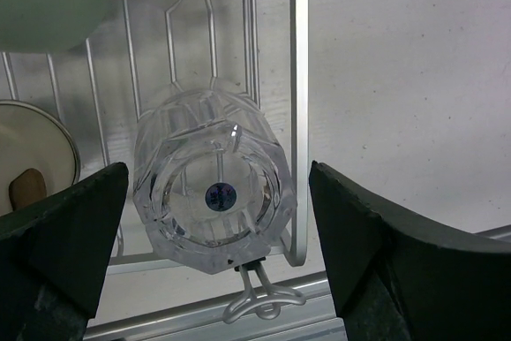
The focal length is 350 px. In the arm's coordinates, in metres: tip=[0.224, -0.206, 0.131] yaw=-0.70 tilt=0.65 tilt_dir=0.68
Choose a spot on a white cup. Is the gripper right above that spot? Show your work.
White cup: at (2, 139)
Spot straight below the gripper: (215, 189)
Error right in the picture ≈ -0.097 m
Error up in the picture ≈ 0.019 m
Picture right, in the arm's axes = (cos(yaw), sin(yaw)) = (cos(-0.70), sin(-0.70)) = (0.765, -0.644)
Picture up, in the arm's axes = (-sin(yaw), cos(yaw)) = (0.644, 0.765)
Move = error right × picture right + error up × picture up = -0.097 × (0.765, -0.644) + 0.019 × (0.644, 0.765) = (-0.062, 0.077) m
New position = tip + move = (0.224, -0.206) + (-0.062, 0.077) = (0.162, -0.129) m
Distance to move = √((-0.062)² + 0.077²) = 0.099 m
Lined up (within 0.02 m)? 0.099 ≥ 0.02, so no
